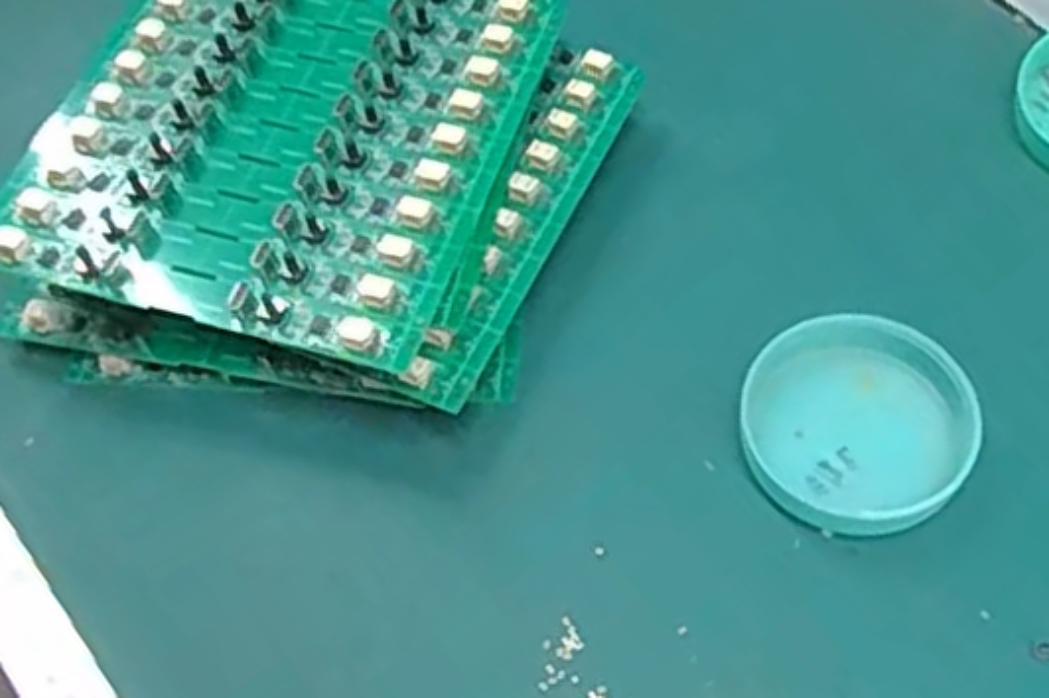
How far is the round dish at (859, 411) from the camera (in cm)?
33.8
